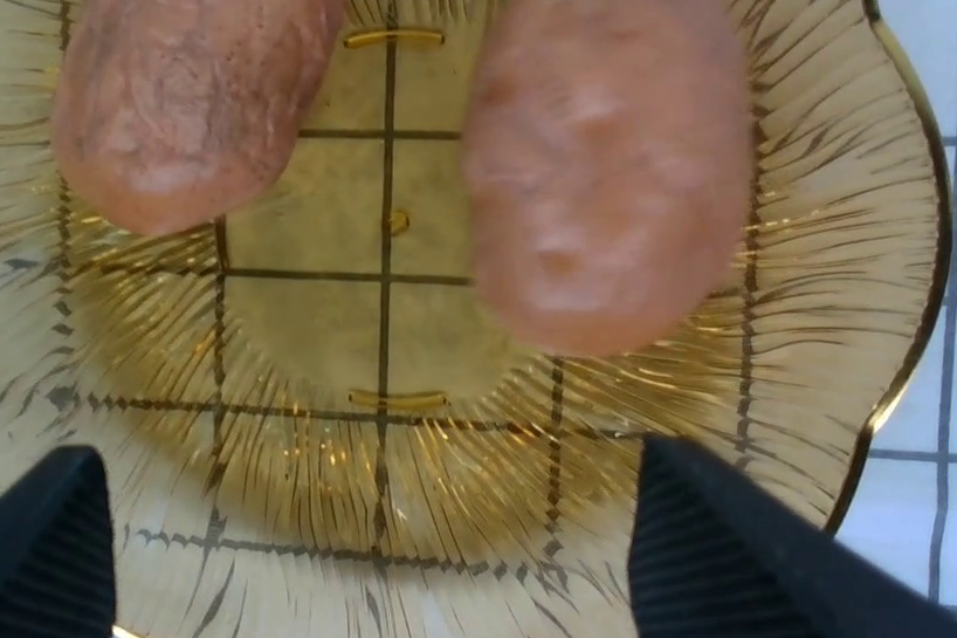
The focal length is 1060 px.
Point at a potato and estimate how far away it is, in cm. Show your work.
Position in the image: (202, 41)
Edges: (85, 4), (312, 102)
Span in the image = √((312 − 85)² + (102 − 4)²) = 247 px
Physical span ≈ 6.0 cm
Distance = focal length × physical span ÷ span in the image = 1060 × 6.0 ÷ 247 = 25.7 cm
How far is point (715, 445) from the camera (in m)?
0.287
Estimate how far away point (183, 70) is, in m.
0.244
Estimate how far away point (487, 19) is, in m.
0.294
